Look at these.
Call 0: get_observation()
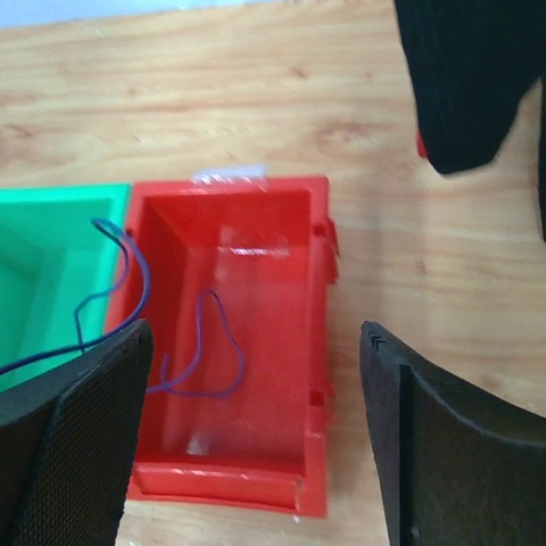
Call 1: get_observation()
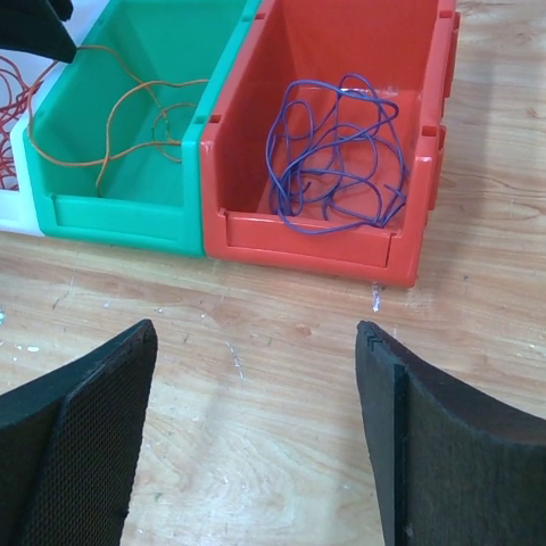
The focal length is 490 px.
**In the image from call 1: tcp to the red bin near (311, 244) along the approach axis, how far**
Around 9.8 centimetres to go.

